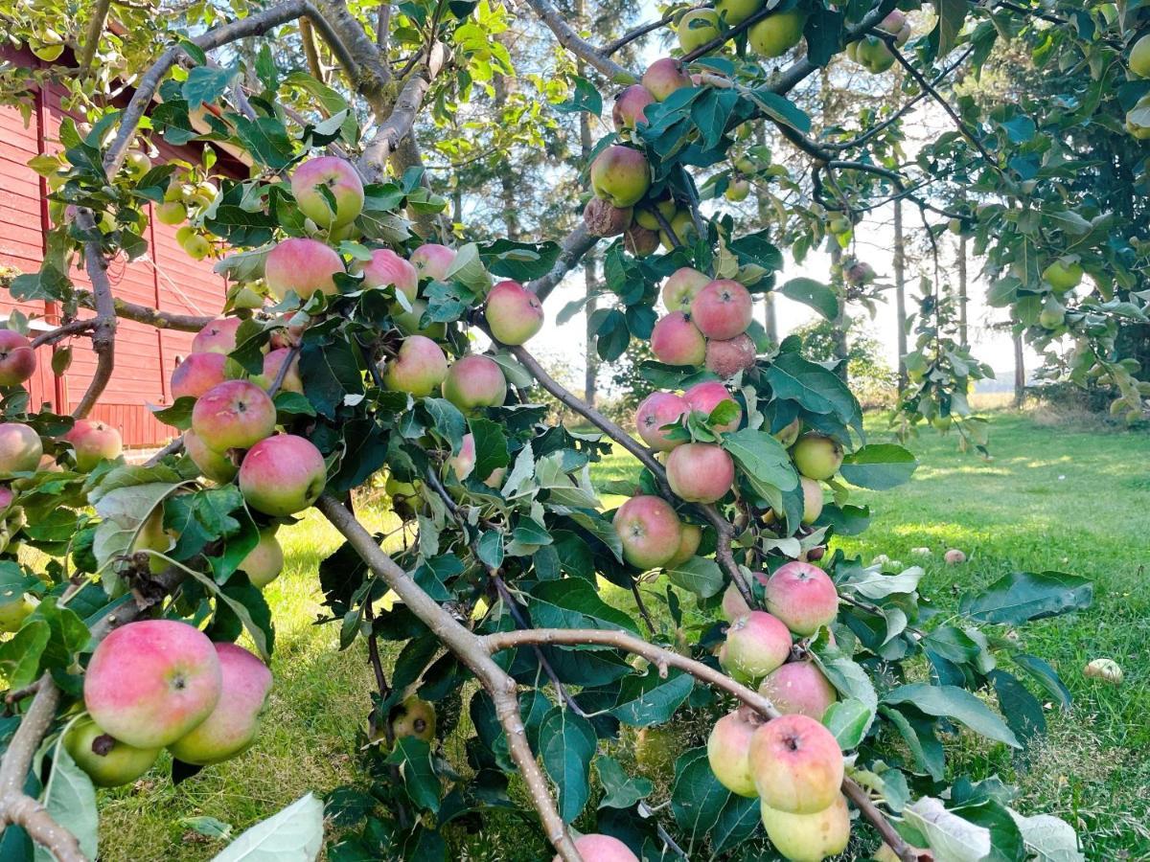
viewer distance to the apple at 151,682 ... 476 mm
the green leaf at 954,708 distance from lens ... 675 mm
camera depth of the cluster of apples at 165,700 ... 480 mm
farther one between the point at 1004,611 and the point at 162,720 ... The point at 1004,611
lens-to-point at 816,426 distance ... 861 mm
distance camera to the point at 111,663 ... 479 mm
